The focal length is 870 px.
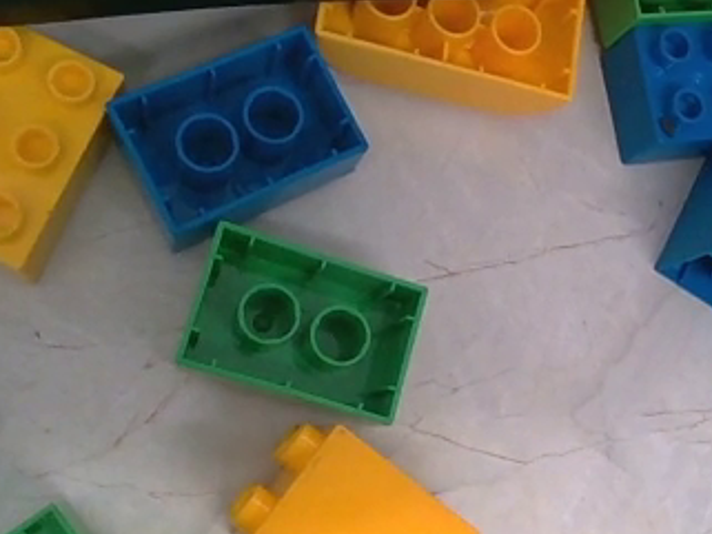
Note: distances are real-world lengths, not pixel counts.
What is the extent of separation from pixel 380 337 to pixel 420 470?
0.035m

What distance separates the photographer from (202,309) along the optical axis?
0.199 metres

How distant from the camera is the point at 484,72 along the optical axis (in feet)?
0.719

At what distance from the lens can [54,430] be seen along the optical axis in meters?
0.194

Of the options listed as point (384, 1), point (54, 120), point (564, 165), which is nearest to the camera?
point (54, 120)

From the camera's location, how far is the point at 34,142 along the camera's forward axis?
186 mm

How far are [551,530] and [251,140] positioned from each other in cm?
11.9

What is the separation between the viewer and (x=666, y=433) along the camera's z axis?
8.81 inches

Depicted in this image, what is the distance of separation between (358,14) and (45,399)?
114mm

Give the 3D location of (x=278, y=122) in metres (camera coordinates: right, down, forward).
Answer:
(-0.018, -0.033, 0.206)

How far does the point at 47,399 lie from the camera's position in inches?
7.69

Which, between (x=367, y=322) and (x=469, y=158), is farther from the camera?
(x=469, y=158)

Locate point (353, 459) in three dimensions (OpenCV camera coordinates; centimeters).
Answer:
(0.0, 3.9, 17.5)

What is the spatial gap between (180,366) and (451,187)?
85 mm

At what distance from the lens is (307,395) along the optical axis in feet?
0.600

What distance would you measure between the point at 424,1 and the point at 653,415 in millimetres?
121

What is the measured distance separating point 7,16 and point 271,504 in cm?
11.2

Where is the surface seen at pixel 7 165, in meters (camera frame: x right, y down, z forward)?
(-0.071, -0.021, 0.185)

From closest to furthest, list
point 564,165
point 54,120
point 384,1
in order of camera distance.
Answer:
point 54,120
point 384,1
point 564,165

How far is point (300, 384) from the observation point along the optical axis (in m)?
0.201

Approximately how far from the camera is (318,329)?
0.200 metres

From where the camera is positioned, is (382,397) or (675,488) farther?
(675,488)

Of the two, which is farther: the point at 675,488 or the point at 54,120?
the point at 675,488
